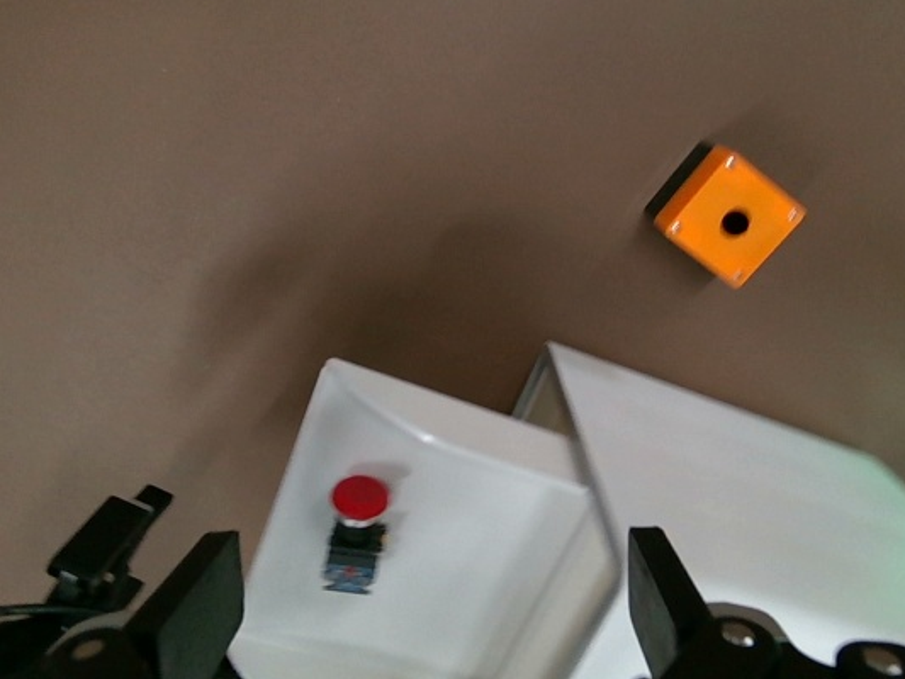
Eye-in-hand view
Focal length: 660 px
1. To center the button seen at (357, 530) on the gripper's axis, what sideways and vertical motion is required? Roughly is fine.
To line the gripper up with the button seen at (357, 530) in its own frame, it should move 0.07m to the left and 0.13m down.
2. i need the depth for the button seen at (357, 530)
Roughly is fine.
Roughly 0.45m.
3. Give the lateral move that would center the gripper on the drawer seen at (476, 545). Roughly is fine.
0.01m to the right to line up with the drawer seen at (476, 545).
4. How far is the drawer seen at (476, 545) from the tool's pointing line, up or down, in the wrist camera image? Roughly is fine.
Jog 0.15m down.
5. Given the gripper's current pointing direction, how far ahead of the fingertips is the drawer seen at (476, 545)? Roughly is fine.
0.28m or so.
